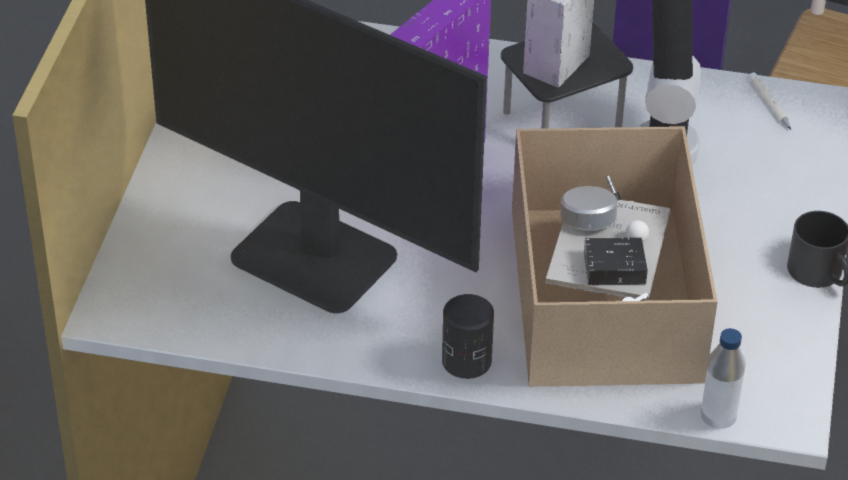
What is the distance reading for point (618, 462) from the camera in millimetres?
4396

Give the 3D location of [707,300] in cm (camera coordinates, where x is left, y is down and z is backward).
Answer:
(-40.1, 8.6, -314.6)

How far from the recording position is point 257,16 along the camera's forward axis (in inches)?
124.78

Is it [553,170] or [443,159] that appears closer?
[443,159]

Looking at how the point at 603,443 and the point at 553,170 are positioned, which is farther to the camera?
the point at 603,443

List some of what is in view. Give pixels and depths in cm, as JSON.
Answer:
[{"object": "marker", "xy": [769, 99], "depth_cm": 371.0}, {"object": "monitor", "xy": [326, 135], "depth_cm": 323.9}]

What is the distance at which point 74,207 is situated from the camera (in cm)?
328.5

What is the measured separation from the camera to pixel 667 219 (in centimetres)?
337.2

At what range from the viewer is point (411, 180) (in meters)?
3.19

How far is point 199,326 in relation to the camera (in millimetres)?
3332

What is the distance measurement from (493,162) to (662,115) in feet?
0.94

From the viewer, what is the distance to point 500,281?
3.41m

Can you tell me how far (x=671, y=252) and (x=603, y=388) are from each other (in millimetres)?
310

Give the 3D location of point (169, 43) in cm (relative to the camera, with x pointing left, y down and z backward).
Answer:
(38.1, -29.4, -332.2)

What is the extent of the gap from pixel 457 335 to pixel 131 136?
2.245 feet

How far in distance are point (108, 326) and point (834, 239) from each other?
3.674ft

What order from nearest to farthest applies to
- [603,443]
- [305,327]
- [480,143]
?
[480,143], [305,327], [603,443]

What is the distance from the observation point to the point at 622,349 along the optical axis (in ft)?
10.51
